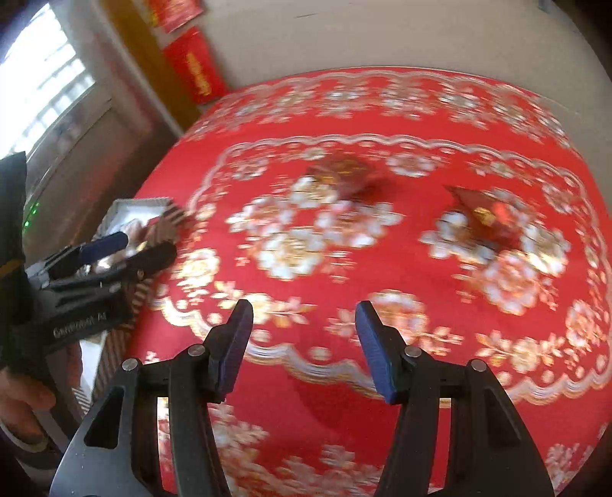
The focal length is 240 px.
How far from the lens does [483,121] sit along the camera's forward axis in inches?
9.10

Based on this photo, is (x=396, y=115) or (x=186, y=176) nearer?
(x=396, y=115)

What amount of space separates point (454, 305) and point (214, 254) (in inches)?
9.20

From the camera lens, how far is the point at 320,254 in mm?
206

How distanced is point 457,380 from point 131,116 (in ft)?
2.774

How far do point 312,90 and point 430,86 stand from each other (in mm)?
231

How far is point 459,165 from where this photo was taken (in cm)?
20.8

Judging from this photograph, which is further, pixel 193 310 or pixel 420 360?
pixel 193 310

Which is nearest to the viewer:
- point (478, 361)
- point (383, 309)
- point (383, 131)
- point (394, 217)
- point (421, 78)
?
point (478, 361)

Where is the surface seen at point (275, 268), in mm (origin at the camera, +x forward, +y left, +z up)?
(212, 25, -17)

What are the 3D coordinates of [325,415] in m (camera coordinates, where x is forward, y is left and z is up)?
(0.139, -0.016, -0.119)

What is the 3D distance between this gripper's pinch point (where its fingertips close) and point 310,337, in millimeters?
54

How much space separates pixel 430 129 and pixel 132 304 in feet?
1.443

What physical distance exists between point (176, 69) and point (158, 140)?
253 millimetres

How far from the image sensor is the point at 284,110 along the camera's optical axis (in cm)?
37.1

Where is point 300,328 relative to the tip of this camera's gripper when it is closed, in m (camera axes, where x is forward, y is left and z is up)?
(0.049, 0.003, -0.025)

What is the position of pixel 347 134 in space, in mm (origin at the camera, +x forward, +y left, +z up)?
(283, -59, 153)

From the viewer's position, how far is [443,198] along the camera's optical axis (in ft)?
0.644

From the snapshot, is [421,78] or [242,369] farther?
[421,78]

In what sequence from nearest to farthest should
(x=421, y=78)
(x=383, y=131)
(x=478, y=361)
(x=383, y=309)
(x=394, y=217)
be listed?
(x=478, y=361), (x=383, y=309), (x=394, y=217), (x=383, y=131), (x=421, y=78)

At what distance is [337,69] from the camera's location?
0.432m

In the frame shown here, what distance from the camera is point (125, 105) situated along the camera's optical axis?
451 mm

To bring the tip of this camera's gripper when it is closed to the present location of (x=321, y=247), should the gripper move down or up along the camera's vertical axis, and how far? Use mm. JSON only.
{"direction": "up", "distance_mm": 39}

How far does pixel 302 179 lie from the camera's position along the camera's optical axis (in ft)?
0.854

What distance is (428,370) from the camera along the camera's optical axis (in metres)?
0.064

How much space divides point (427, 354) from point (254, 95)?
59.1 centimetres

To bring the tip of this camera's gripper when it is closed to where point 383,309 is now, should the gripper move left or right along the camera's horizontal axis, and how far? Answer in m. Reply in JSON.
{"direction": "right", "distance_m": 0.059}
